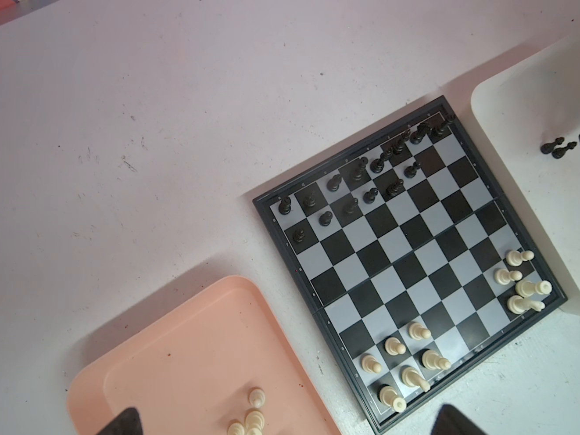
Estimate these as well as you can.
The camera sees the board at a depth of 0.306m.
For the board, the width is 0.245m.
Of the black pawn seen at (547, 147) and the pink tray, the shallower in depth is the pink tray.
